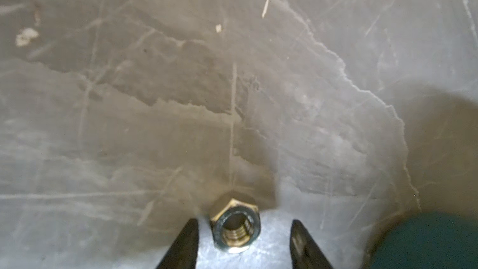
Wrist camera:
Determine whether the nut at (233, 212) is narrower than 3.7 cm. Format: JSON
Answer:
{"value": true}
